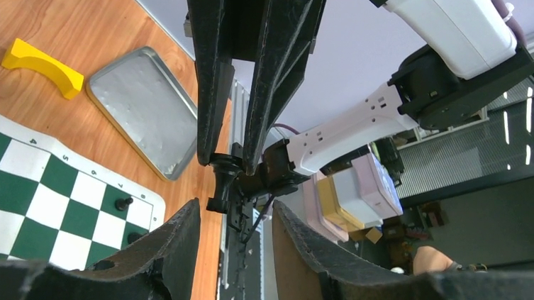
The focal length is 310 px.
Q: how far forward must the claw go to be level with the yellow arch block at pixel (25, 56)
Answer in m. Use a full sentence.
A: Counting only the direction the gripper points, the yellow arch block at pixel (25, 56) is ahead of the jaw tips by 0.216m.
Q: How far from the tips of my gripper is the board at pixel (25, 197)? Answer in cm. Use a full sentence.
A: The board at pixel (25, 197) is located 25.5cm from the end effector's fingertips.
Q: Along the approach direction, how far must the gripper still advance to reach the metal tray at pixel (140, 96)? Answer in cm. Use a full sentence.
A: The forward offset of the metal tray at pixel (140, 96) from the gripper's fingertips along the approach axis is 30.8cm.
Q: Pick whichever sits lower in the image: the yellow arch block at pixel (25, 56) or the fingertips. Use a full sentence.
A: In the image, the fingertips appear lower than the yellow arch block at pixel (25, 56).
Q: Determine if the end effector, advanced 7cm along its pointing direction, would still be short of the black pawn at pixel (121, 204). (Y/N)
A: Y
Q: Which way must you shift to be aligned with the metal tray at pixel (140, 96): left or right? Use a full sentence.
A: Relative to the gripper, the metal tray at pixel (140, 96) is on the left.
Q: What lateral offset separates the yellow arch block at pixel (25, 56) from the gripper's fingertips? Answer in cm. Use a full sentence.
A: Seen from the wrist camera, the yellow arch block at pixel (25, 56) is offset from the fingertips by 22.6cm to the left.
